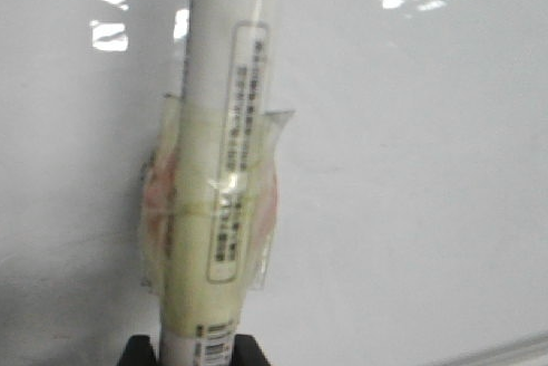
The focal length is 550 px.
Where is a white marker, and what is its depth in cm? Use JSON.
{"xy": [221, 133], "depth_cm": 8.1}
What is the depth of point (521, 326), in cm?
19.9
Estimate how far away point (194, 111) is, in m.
0.08
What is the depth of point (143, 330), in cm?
16.1
